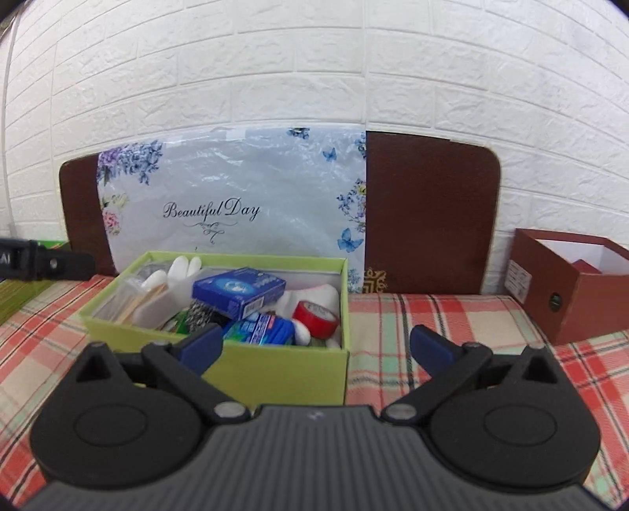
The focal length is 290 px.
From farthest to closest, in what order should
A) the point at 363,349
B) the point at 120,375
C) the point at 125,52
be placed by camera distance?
the point at 125,52 → the point at 363,349 → the point at 120,375

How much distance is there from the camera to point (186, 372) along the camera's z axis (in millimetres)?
70

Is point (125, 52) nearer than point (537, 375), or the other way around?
point (537, 375)

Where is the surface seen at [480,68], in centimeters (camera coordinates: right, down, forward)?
(25.5, -28.5, 32.5)

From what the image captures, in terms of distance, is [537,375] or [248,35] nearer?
[537,375]

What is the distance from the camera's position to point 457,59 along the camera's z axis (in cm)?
32.7

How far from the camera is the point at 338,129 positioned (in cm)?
37.8

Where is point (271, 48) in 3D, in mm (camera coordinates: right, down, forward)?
(-65, -305, 352)

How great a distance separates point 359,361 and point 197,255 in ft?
0.79

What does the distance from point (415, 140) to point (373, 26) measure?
0.19 meters

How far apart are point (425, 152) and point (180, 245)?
41.4 centimetres

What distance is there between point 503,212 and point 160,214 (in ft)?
1.87

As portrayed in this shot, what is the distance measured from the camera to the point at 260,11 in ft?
1.07

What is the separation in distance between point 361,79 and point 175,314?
0.39 meters

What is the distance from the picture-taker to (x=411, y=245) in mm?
419

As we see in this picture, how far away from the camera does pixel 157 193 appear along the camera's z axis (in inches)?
16.80

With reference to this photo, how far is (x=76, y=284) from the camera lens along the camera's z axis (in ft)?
1.48

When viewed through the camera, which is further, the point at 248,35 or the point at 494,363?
the point at 248,35

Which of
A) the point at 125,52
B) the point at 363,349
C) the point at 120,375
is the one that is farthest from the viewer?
the point at 125,52

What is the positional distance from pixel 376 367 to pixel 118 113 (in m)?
0.58

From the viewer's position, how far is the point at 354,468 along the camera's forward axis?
4.0 centimetres

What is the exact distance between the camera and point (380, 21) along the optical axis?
32.0 cm

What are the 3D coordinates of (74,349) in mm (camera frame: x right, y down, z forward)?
(-334, 132, 287)
